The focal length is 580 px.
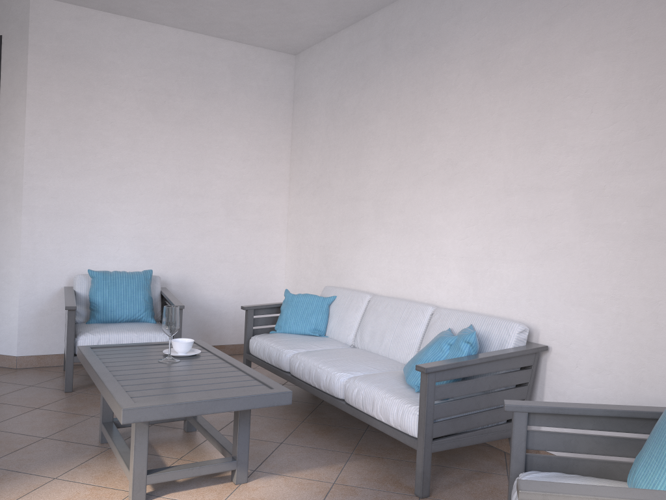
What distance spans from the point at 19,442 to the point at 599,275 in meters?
3.05

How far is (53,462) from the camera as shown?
2779 mm

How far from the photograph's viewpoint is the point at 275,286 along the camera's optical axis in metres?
5.62

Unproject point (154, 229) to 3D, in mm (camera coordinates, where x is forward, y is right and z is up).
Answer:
(5005, -1549, 178)

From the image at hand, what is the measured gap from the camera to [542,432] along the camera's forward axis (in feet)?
6.63

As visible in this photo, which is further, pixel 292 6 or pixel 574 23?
pixel 292 6

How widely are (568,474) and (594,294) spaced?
1.11 metres

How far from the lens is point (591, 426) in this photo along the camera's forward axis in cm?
198

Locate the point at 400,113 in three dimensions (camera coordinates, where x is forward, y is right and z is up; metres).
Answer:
(4.14, 0.49, 0.98)

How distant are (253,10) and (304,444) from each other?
10.8ft

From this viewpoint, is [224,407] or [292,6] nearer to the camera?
[224,407]

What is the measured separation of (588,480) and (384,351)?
1901mm

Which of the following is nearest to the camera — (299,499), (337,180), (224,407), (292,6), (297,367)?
(224,407)

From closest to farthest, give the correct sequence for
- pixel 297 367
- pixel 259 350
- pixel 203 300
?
1. pixel 297 367
2. pixel 259 350
3. pixel 203 300

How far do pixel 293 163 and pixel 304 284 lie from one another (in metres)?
1.20

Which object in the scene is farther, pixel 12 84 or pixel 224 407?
pixel 12 84

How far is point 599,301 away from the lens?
2751 mm

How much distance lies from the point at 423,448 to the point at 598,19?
86.7 inches

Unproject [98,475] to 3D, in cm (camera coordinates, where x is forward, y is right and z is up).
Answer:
(266, -108, -104)

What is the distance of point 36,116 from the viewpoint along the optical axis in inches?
177

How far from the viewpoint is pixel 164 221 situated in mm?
5046

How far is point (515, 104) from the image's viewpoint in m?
3.23

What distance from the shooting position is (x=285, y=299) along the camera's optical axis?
444cm
